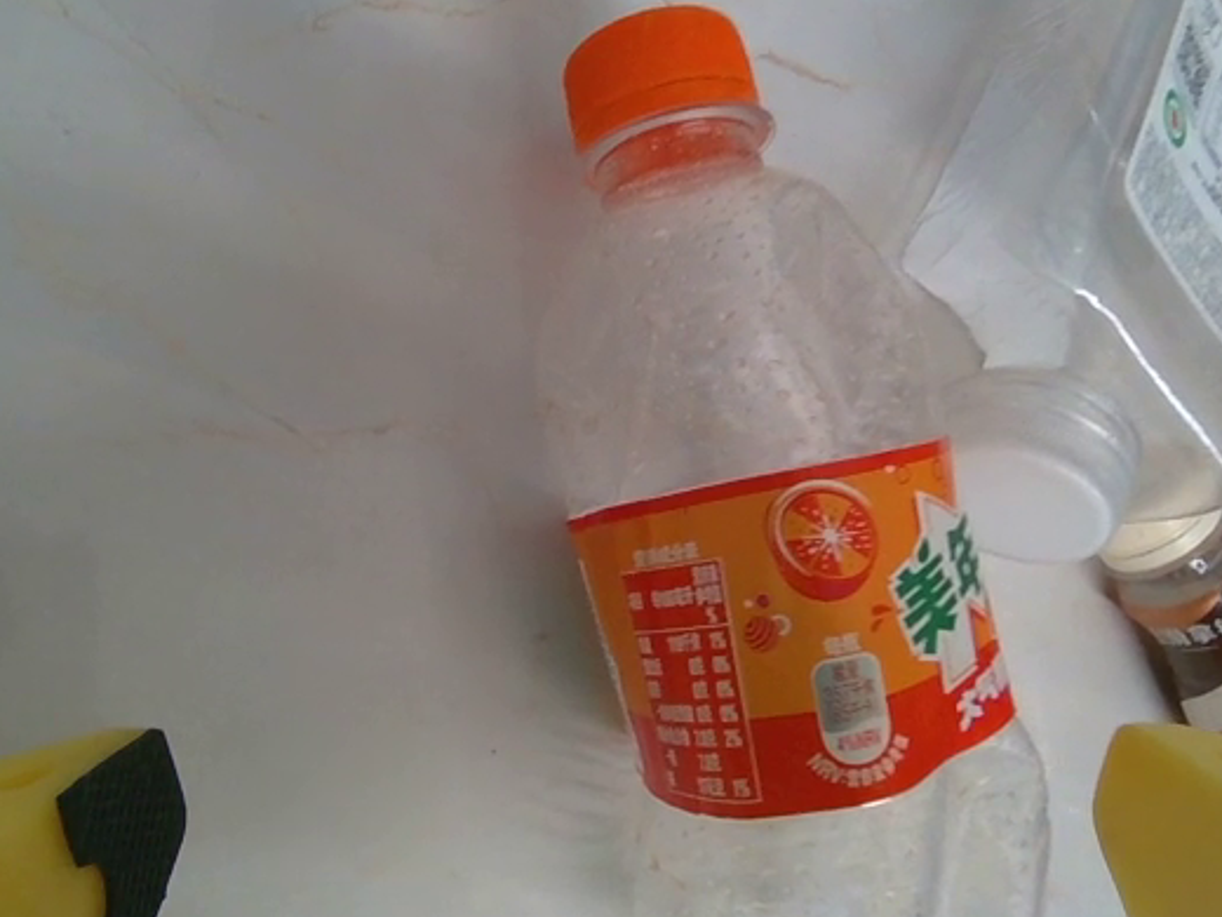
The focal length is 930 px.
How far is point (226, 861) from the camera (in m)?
0.12
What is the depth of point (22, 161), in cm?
11.7
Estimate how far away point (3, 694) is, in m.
0.11
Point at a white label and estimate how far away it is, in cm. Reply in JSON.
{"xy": [1211, 182], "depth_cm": 20.9}
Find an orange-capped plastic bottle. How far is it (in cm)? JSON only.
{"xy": [844, 807], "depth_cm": 11.1}
